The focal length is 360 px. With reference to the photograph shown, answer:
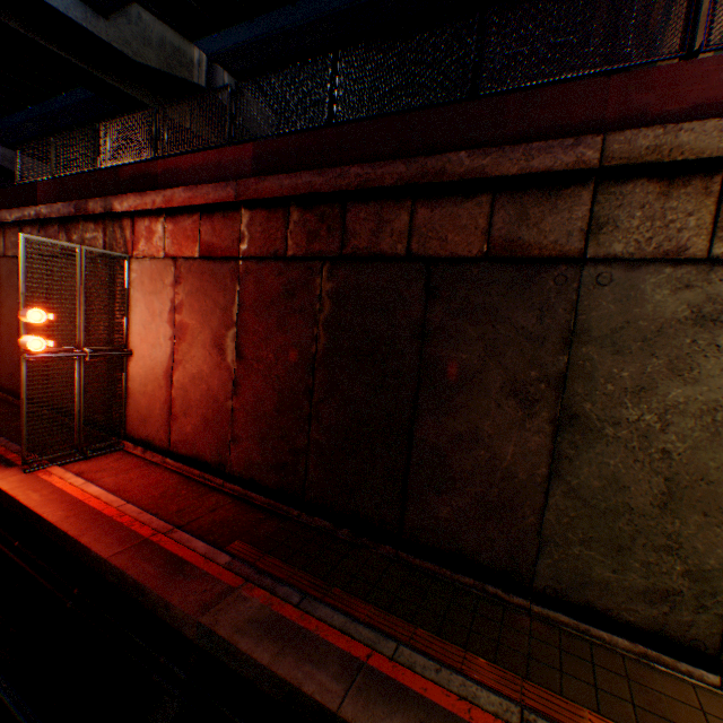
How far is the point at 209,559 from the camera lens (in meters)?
5.52

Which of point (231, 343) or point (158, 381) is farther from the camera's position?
point (158, 381)

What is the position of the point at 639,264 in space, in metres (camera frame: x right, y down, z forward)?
(3.38, -1.17, 4.38)

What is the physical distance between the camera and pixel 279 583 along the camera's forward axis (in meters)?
5.16

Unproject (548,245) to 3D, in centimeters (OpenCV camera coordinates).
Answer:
(248, -154, 480)

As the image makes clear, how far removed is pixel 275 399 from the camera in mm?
7168

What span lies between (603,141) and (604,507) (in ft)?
14.9

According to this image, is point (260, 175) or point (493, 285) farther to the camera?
point (260, 175)

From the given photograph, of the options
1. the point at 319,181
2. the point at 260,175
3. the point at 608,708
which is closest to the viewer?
the point at 608,708

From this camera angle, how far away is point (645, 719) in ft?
12.3

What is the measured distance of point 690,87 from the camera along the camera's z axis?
4215 mm

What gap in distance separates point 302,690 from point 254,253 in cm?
669

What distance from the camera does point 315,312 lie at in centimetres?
663

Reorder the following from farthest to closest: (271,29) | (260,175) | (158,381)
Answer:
1. (271,29)
2. (158,381)
3. (260,175)

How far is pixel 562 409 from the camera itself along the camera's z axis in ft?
16.0

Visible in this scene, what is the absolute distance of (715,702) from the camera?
4000 millimetres

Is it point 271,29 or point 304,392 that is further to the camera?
point 271,29

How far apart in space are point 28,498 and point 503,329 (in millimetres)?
8846

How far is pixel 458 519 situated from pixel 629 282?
13.2 feet

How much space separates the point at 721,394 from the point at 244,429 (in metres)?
7.50

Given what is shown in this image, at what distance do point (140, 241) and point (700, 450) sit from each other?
11.2 meters

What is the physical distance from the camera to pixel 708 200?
4043 millimetres

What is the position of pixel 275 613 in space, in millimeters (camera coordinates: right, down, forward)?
(-1109, 3241, 4641)
